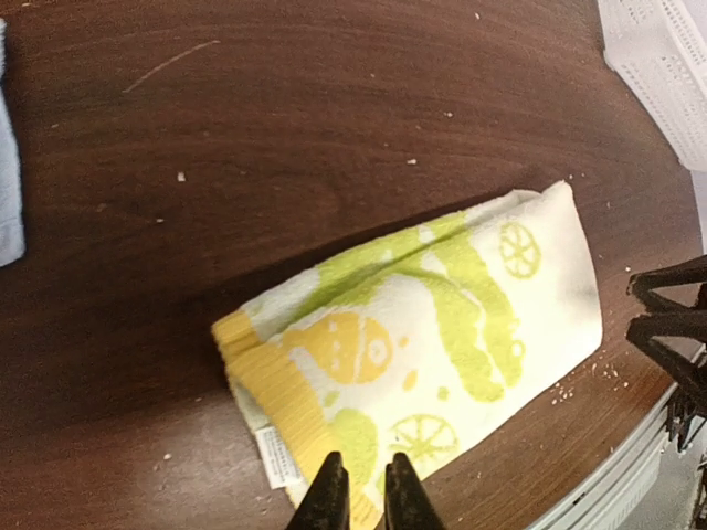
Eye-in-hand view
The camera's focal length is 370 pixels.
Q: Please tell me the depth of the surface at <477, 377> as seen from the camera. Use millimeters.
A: About 195 mm.
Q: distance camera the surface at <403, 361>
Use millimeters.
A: About 161 mm.
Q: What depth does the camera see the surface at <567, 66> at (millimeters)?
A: About 286 mm.
